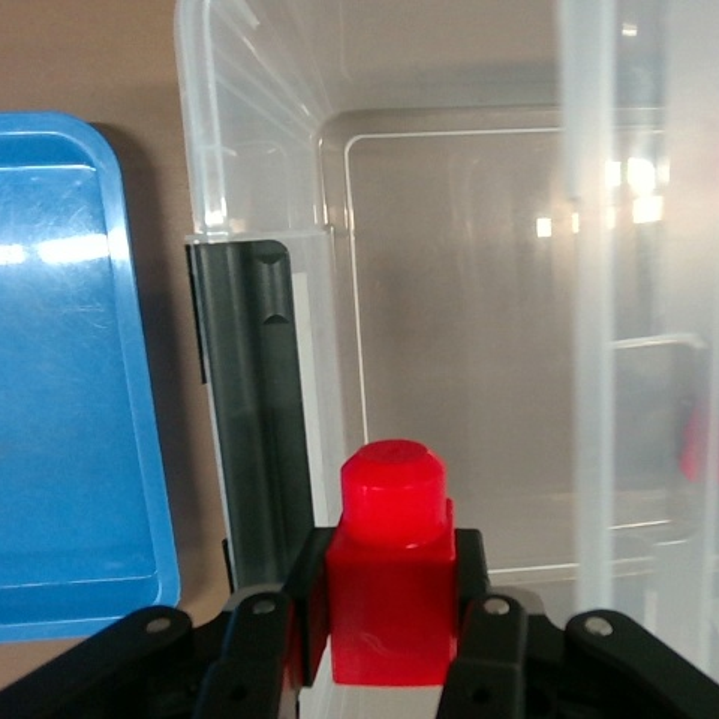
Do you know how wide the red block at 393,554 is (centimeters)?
3.1 cm.
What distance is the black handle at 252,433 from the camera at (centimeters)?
22.0 cm.
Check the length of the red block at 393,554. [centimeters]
5.9 cm.
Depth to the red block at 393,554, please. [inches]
5.4 in.
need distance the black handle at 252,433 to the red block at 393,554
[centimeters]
10.4 cm.
